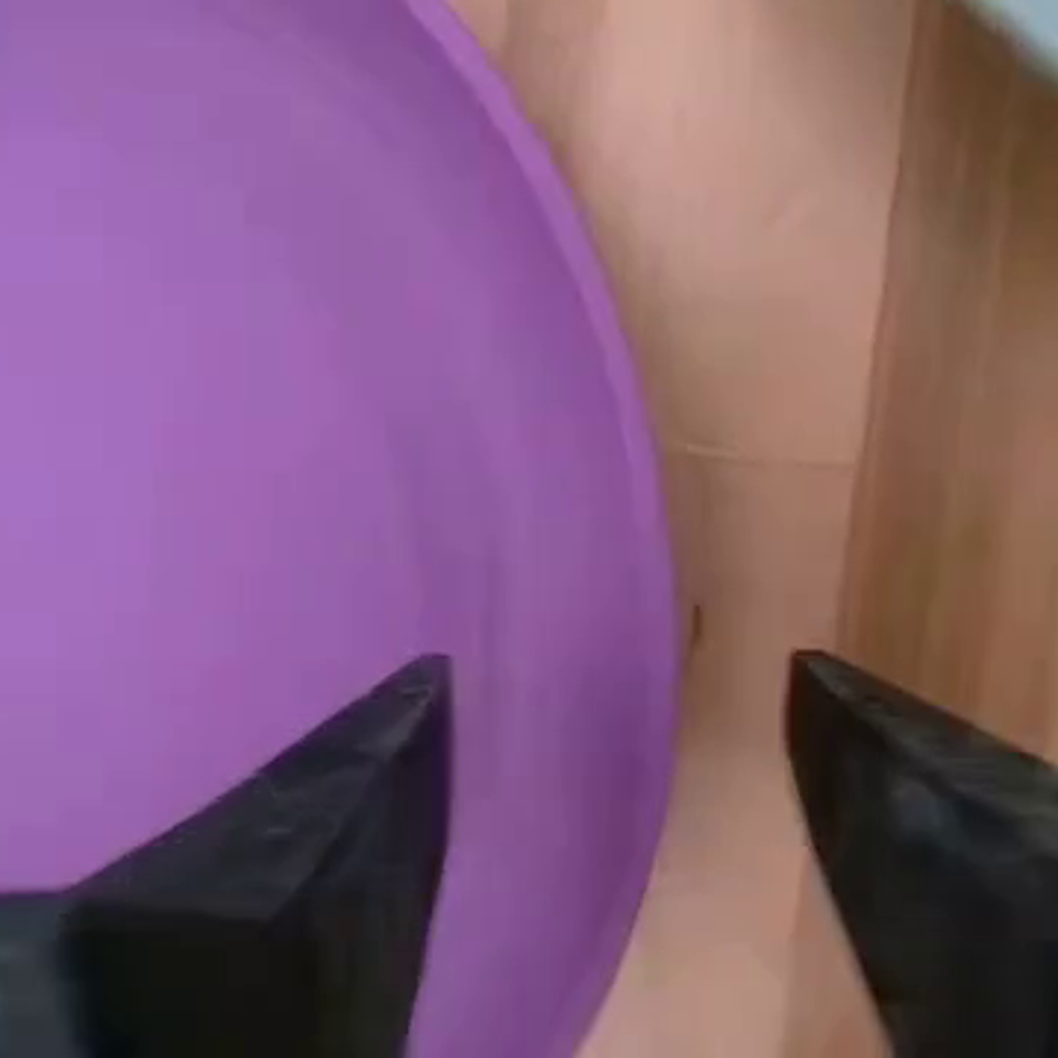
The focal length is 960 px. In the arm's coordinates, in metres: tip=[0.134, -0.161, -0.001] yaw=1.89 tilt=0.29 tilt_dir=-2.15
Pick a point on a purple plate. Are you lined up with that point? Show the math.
Purple plate: at (119, 415)
Spot straight below the gripper: (623, 699)
Error right in the picture ≈ -0.070 m
Error up in the picture ≈ 0.033 m
Picture right, in the arm's axes = (cos(yaw), sin(yaw)) = (cos(1.89), sin(1.89)) = (-0.314, 0.949)
Picture up, in the arm's axes = (-sin(yaw), cos(yaw)) = (-0.949, -0.314)
Move = error right × picture right + error up × picture up = -0.070 × (-0.314, 0.949) + 0.033 × (-0.949, -0.314) = (-0.009, -0.077) m
Target = tip + move = (0.134, -0.161) + (-0.009, -0.077) = (0.125, -0.238) m
Length of the move = √((-0.009)² + (-0.077)²) = 0.078 m
Lined up (within 0.02 m)? 0.078 ≥ 0.02, so no
